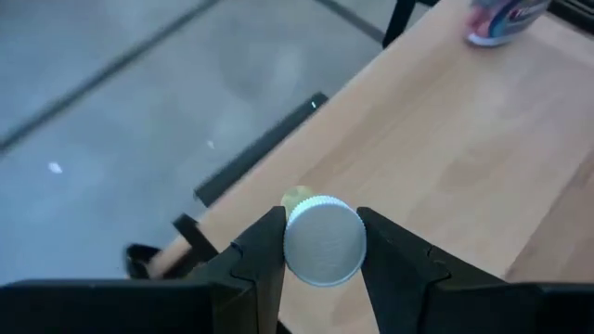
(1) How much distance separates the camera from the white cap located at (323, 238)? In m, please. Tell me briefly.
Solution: The white cap located at (323, 238) lies at roughly 0.089 meters from the camera.
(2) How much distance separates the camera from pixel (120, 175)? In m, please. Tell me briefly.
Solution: Pixel (120, 175) lies at roughly 1.334 meters from the camera.
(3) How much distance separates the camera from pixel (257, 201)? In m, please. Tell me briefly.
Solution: Pixel (257, 201) lies at roughly 0.249 meters from the camera.
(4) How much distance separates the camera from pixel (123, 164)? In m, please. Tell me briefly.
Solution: Pixel (123, 164) lies at roughly 1.353 meters from the camera.
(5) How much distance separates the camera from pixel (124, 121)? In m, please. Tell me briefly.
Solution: Pixel (124, 121) lies at roughly 1.441 meters from the camera.
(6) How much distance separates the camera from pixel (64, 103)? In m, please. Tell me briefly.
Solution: Pixel (64, 103) lies at roughly 1.490 meters from the camera.
